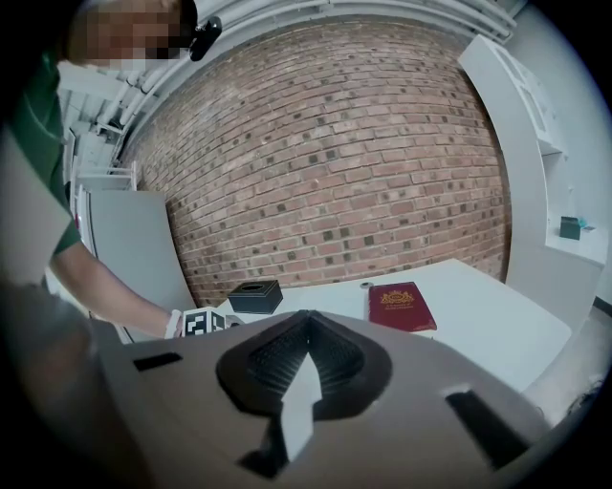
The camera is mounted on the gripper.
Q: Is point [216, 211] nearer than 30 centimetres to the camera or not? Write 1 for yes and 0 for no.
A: 0
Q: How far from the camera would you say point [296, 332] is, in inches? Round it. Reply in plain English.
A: The distance from the camera to point [296, 332] is 3 inches.
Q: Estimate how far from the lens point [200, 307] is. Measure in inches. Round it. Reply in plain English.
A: The estimated depth of point [200, 307] from the camera is 36 inches.
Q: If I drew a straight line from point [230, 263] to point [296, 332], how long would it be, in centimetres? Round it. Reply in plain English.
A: Measured in 3D, the distance from point [230, 263] to point [296, 332] is 82 centimetres.
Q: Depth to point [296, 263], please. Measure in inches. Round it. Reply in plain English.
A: Point [296, 263] has a depth from the camera of 28 inches.
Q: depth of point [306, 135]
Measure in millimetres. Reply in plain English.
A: Point [306, 135] appears at a camera distance of 576 millimetres.
